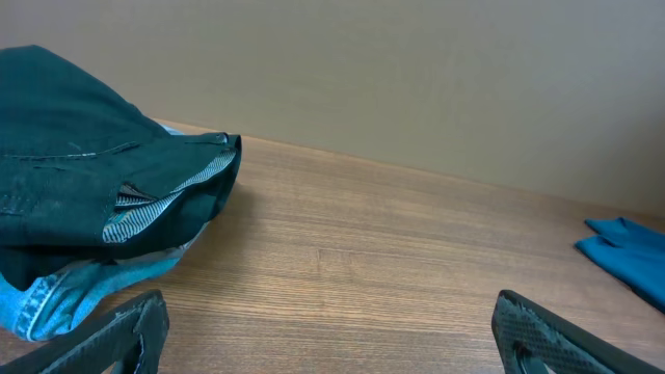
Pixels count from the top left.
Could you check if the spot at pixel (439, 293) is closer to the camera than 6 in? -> No.
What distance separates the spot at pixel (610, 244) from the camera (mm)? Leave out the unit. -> 590
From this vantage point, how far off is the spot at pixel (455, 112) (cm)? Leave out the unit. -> 62.1
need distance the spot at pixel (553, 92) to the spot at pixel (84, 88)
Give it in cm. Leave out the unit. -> 72.0
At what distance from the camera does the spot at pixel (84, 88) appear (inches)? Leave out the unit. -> 13.1
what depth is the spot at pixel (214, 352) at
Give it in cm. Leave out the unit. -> 25.2
